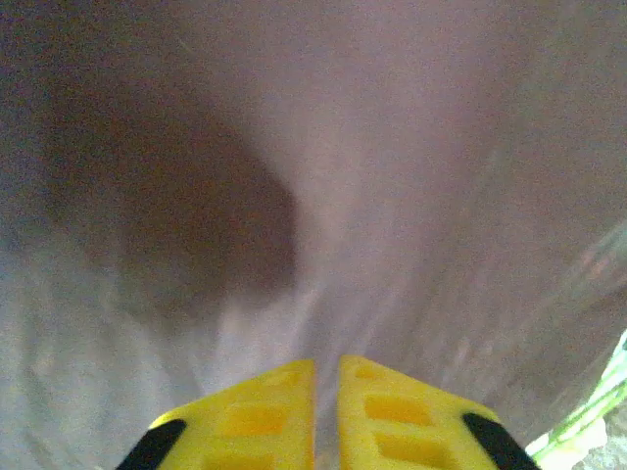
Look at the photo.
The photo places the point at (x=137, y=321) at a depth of 96 millimetres.
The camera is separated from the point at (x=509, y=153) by 145 millimetres.
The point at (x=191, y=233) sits 92 millimetres from the camera.
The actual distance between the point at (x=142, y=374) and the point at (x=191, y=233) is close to 45 millimetres.
